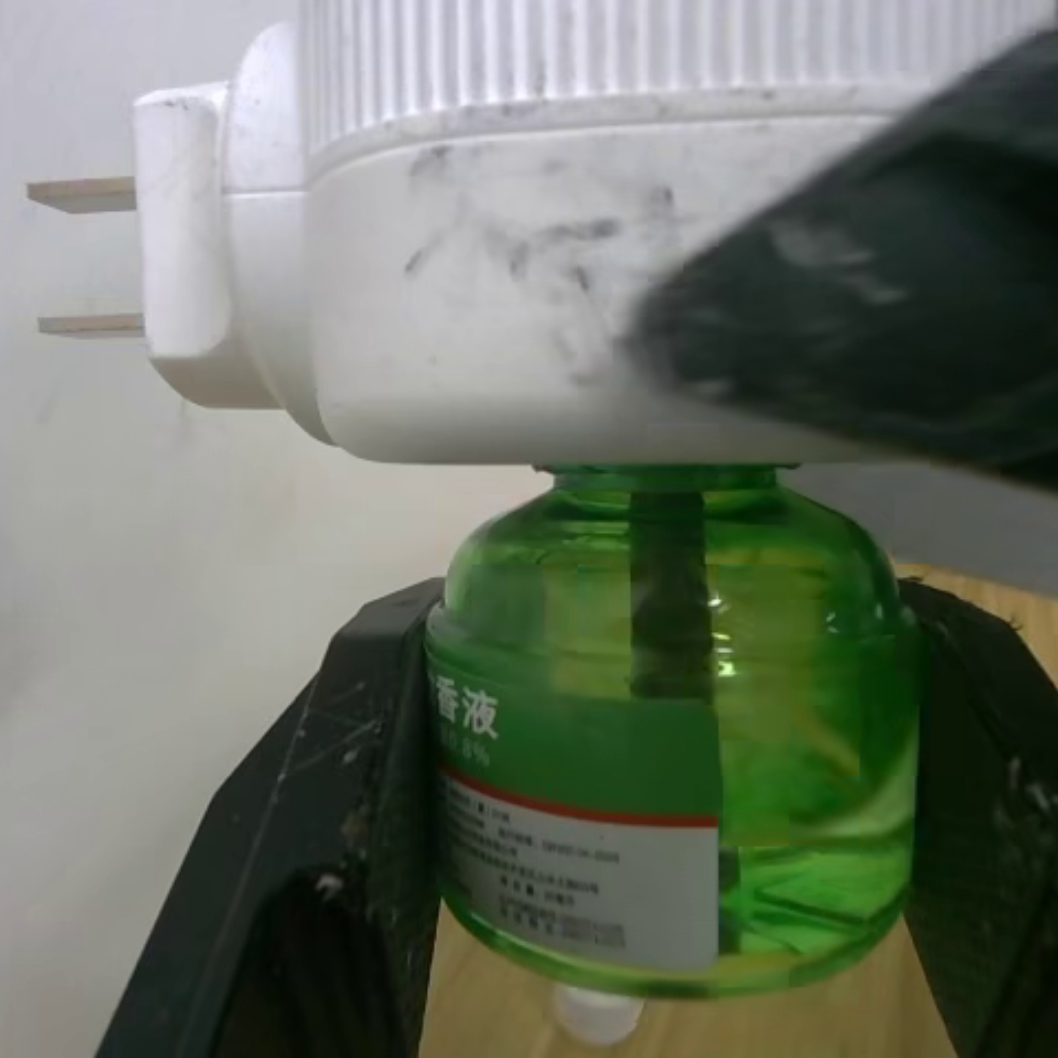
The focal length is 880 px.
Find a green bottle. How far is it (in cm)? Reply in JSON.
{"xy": [721, 803], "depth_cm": 6.4}
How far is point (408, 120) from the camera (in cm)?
5.3
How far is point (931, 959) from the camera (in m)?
0.074
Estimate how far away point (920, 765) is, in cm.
7.4
